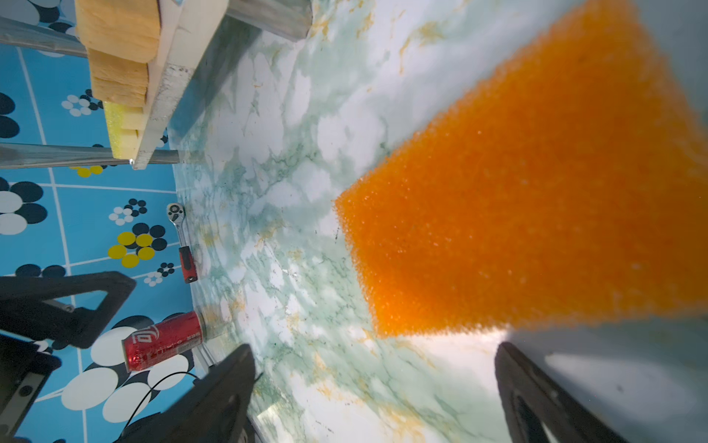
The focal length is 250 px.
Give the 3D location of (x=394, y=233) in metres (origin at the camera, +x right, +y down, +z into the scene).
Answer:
(0.011, 0.009, 0.123)

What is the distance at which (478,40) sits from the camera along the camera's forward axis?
3.57 inches

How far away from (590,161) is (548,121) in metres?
0.016

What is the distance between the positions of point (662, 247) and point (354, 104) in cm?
13.0

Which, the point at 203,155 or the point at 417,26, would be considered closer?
the point at 417,26

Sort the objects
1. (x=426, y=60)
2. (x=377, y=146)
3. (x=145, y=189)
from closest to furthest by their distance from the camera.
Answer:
(x=426, y=60)
(x=377, y=146)
(x=145, y=189)

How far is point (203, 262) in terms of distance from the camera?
43.9 centimetres

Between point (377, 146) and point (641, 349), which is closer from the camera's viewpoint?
point (641, 349)

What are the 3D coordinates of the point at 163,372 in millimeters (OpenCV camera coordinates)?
(-518, 362, 607)

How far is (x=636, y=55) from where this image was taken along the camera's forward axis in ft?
0.212

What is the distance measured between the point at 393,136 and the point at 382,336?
10.4 centimetres

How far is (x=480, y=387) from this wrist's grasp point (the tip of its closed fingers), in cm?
5.2

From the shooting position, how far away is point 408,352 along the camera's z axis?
132mm

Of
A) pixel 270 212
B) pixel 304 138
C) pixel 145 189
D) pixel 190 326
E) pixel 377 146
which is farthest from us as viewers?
pixel 145 189

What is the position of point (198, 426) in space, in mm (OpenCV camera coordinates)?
(-49, 56, 70)

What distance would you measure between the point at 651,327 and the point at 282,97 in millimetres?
221

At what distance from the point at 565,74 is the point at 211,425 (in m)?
0.147

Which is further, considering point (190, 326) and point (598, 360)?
point (190, 326)

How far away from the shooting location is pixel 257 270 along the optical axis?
267mm

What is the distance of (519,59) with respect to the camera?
83mm

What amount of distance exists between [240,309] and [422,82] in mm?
342

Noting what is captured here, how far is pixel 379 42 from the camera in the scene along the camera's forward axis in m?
0.120

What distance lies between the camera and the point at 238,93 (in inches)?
9.58

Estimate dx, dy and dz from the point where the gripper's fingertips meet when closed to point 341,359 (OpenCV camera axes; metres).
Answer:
(-0.022, 0.047, 0.083)

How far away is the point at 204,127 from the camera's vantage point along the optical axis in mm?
338

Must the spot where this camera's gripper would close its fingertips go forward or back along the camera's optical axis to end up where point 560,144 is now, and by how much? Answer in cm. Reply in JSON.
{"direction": "back", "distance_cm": 1.8}

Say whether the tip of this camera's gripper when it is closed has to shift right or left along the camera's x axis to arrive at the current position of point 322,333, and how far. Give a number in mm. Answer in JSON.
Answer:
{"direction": "left", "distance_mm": 38}
